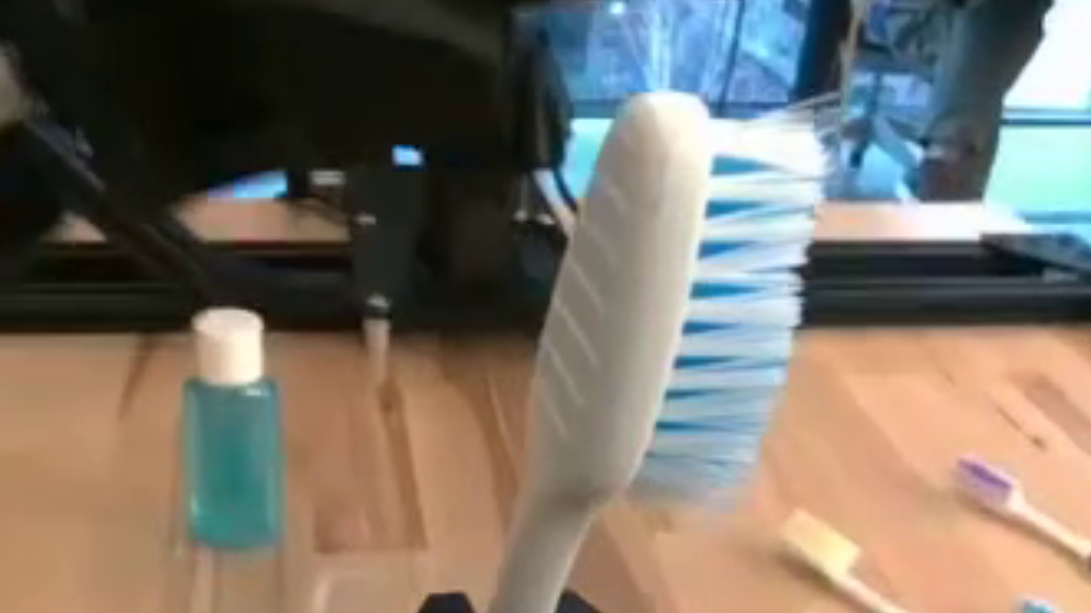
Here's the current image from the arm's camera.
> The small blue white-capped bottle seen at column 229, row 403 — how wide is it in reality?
0.036 m
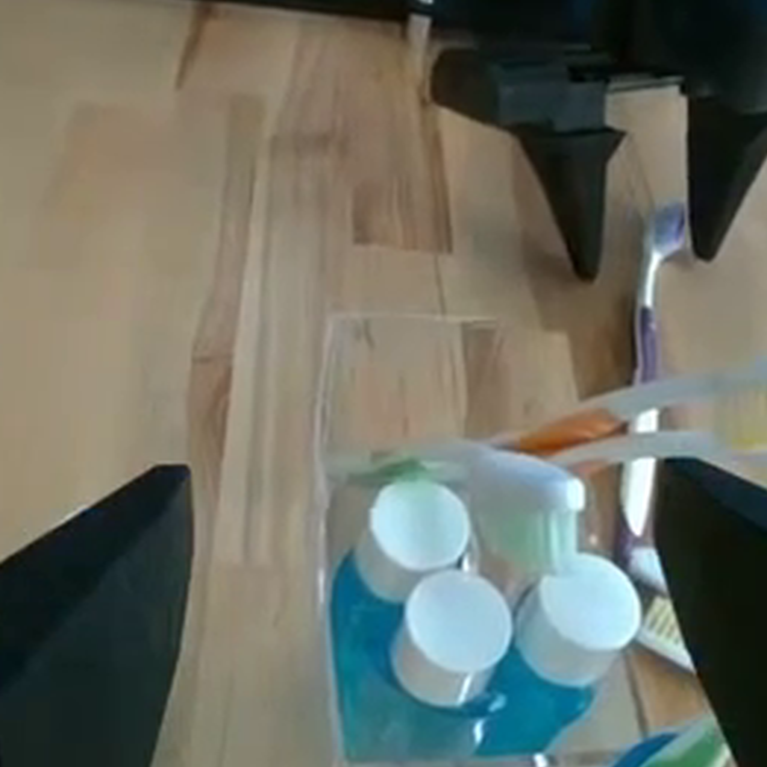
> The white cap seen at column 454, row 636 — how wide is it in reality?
0.021 m
